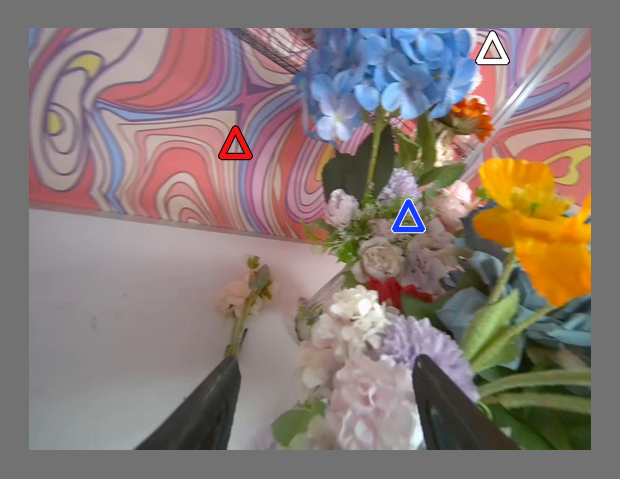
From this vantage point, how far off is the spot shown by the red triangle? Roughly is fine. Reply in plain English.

Roughly 51 centimeters.

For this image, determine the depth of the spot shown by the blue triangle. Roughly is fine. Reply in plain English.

30 centimeters.

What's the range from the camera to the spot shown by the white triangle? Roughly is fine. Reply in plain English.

55 centimeters, roughly.

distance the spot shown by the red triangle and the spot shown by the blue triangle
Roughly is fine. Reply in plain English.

Looks like 39 centimeters.

